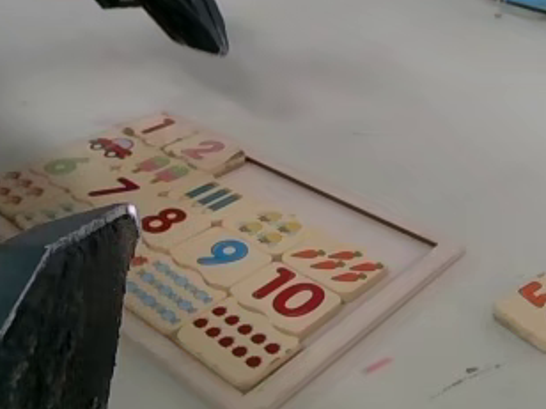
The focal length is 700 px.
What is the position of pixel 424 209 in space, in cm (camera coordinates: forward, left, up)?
(31.7, -7.0, -0.2)

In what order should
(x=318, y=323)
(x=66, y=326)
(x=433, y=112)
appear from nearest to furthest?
(x=66, y=326) → (x=318, y=323) → (x=433, y=112)

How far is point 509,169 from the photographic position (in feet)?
1.143

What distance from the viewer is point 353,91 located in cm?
43.6

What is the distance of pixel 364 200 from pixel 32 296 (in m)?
0.258

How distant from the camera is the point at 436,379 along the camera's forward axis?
0.750 feet

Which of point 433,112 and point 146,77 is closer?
point 433,112

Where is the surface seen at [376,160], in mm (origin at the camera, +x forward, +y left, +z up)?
(358, -54, 23)

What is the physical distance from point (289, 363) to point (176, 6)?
22.2cm

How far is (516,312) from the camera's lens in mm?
249

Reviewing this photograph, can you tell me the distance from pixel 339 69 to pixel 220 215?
0.654ft

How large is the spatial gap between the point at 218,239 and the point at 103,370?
0.652 ft

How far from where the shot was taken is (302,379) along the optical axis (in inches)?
8.93

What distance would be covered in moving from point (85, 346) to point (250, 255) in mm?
197

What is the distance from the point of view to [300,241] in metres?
0.287

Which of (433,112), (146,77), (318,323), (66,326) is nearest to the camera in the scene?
(66,326)

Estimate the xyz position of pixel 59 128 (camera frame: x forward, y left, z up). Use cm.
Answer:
(39.3, 11.9, 4.3)

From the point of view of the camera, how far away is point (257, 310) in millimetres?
251

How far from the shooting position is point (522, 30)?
0.542 meters

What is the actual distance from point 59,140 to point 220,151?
0.306 ft

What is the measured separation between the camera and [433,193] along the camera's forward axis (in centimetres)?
32.9

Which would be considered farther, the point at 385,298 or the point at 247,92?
the point at 247,92
